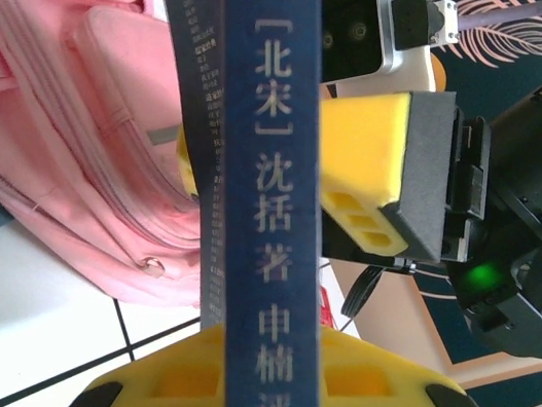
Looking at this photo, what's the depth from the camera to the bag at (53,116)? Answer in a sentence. The bag at (53,116) is at a depth of 0.205 m.
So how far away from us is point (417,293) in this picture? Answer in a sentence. In this image, the depth of point (417,293) is roughly 0.739 m.
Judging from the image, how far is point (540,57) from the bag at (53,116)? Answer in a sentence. Between point (540,57) and the bag at (53,116), the distance is 0.764 m.
